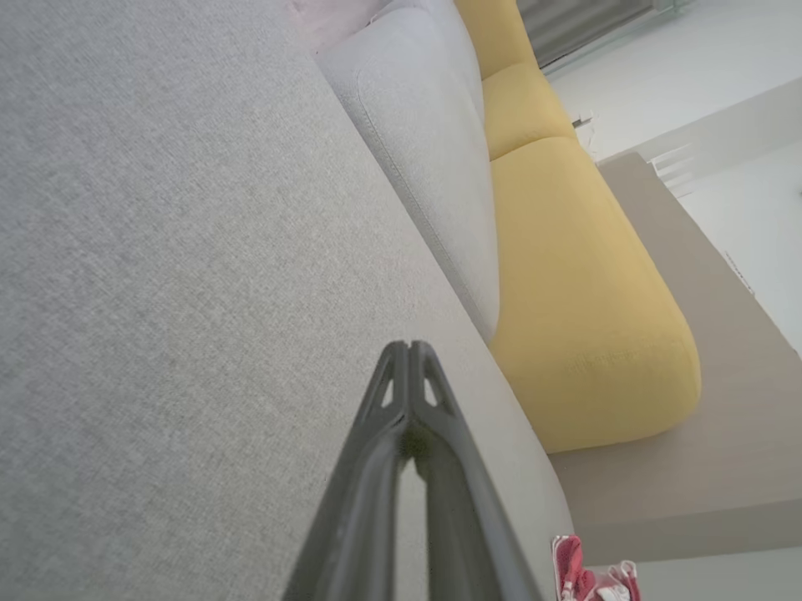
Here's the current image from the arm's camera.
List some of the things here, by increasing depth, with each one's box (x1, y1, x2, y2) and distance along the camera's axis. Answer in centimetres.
grey cushion: [318, 8, 499, 340], 65.8 cm
yellow cushion: [490, 138, 700, 453], 77.8 cm
yellow cushion: [483, 63, 576, 160], 183.7 cm
yellow cushion: [455, 0, 537, 78], 240.4 cm

